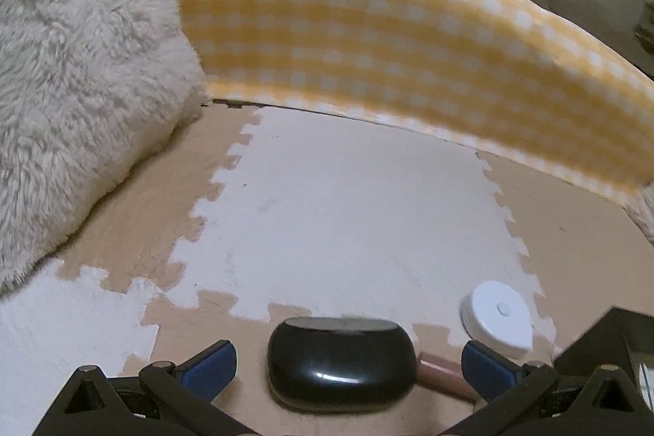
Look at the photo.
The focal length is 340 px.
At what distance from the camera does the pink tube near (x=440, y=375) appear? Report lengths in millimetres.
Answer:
181
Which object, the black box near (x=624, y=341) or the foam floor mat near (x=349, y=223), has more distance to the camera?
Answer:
foam floor mat
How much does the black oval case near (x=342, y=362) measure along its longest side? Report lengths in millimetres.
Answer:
77
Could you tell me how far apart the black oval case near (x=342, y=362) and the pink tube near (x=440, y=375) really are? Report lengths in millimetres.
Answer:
60
